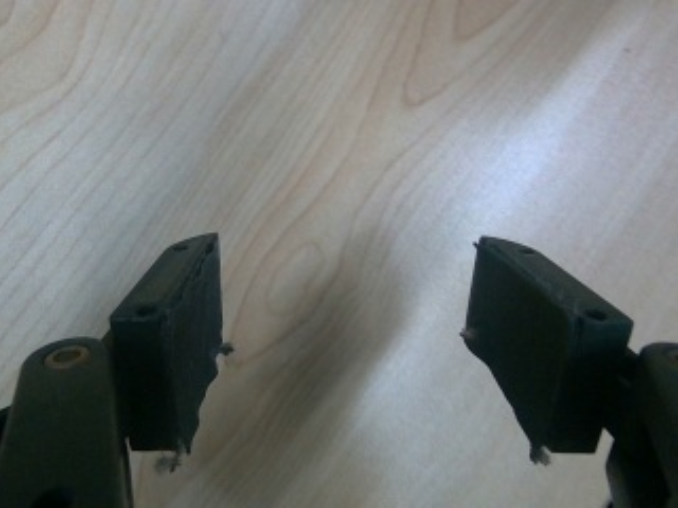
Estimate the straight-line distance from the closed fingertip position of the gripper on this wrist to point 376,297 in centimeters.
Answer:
3.5

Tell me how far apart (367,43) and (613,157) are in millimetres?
89

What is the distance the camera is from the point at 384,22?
0.495 ft

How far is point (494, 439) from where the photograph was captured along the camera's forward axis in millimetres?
150

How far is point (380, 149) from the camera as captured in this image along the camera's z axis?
0.489ft

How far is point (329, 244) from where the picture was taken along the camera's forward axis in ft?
0.479

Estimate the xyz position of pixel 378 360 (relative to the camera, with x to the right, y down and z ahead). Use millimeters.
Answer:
(12, 34, 146)

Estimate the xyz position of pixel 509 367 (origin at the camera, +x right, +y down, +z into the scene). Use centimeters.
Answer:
(3.2, 2.2, 9.0)

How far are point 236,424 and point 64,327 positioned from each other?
6.1 centimetres

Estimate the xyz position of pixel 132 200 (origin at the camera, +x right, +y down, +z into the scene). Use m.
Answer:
(-0.065, -0.017, 0.139)

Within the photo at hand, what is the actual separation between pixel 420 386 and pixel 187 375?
0.089 m

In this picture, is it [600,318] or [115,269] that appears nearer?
[600,318]

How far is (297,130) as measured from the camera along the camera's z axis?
14.6 centimetres

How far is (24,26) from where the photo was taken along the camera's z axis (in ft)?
0.449

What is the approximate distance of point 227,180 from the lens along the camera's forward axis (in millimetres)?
143

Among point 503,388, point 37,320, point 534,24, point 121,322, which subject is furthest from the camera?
point 534,24

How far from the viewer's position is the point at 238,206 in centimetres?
14.3

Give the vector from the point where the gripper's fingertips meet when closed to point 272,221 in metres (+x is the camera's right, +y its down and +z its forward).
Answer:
(-0.022, -0.018, 0.030)

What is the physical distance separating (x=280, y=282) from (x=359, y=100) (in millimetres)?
64

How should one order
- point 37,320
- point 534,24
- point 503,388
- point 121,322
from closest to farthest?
point 121,322, point 503,388, point 37,320, point 534,24

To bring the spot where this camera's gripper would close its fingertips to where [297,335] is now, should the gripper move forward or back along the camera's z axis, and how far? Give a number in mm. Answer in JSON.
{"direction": "forward", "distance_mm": 29}

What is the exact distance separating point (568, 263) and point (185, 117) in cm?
13.2

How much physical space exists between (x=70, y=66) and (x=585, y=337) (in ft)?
0.513

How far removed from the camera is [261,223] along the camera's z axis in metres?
0.144

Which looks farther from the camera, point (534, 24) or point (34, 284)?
point (534, 24)

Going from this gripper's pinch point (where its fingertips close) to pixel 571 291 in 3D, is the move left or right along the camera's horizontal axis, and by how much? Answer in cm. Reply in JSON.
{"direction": "right", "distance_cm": 3.8}
